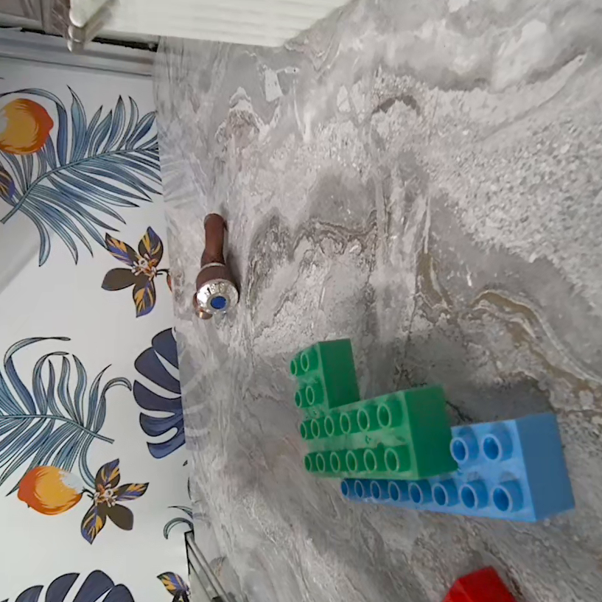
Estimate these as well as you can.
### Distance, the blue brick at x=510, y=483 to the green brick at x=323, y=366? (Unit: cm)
10.8

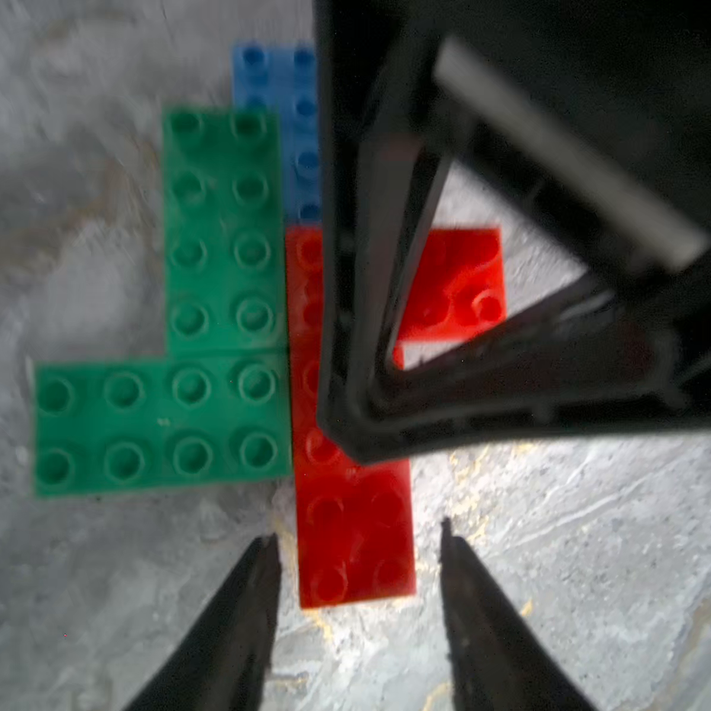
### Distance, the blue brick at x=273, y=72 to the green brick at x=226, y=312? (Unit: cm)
7.8

